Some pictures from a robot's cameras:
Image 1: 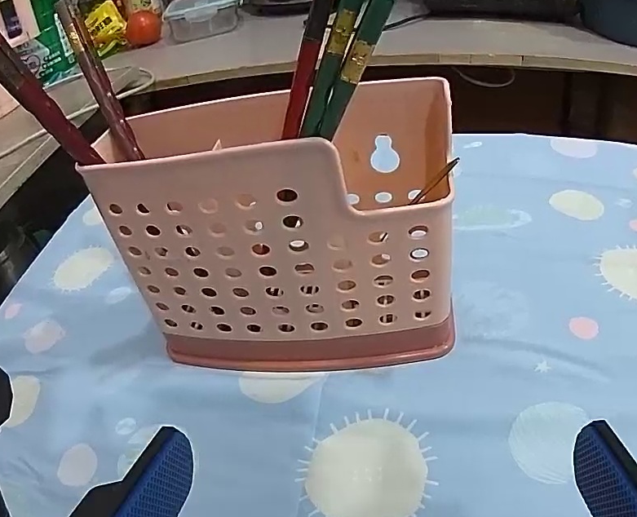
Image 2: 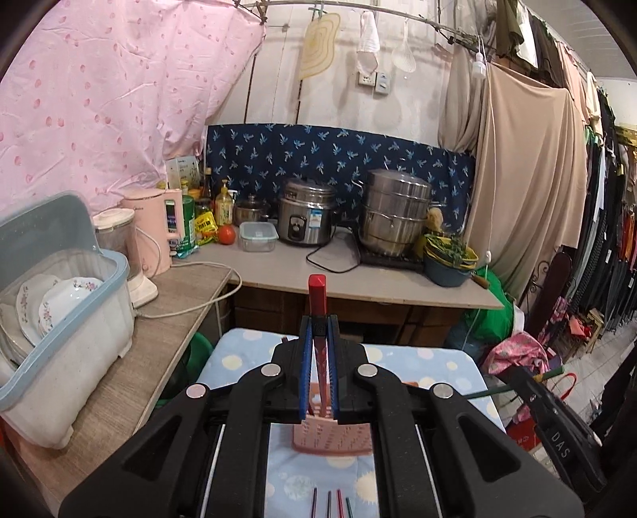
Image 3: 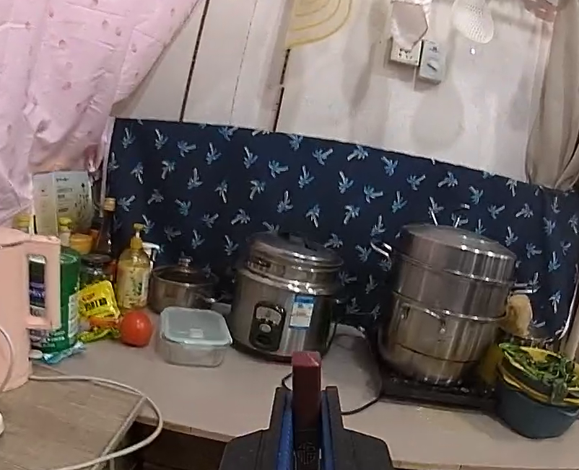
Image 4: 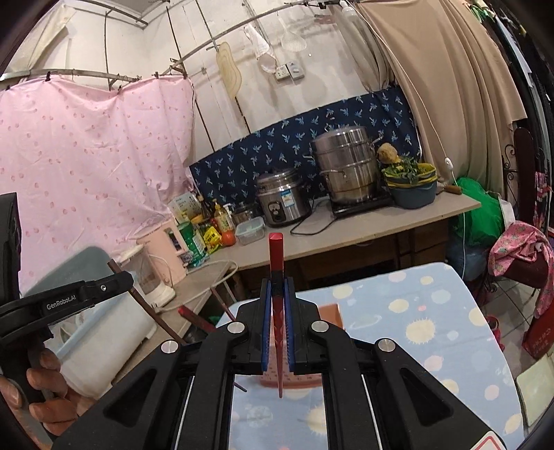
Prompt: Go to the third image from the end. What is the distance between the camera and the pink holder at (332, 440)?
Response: Roughly 0.294 m

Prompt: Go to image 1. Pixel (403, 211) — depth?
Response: Roughly 0.224 m

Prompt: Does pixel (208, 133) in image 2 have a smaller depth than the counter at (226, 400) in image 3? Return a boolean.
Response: False

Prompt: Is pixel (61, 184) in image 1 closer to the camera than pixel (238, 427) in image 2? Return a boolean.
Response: False

